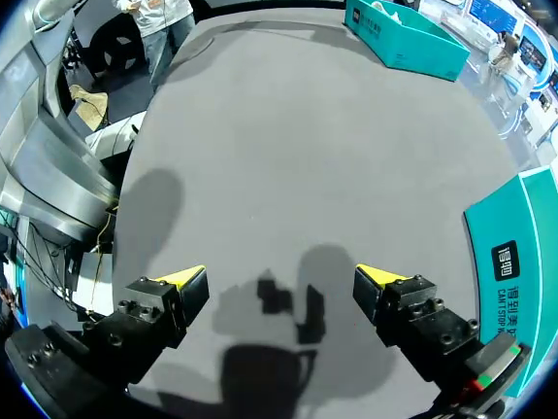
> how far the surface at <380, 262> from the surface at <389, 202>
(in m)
About 0.089 m.
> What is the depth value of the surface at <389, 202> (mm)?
About 269 mm.
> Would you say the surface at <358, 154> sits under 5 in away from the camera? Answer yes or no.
No.
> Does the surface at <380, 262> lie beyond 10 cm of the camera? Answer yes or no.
Yes.
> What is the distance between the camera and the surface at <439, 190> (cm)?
About 27.0 cm.
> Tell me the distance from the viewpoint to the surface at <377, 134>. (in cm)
About 31.3 cm.
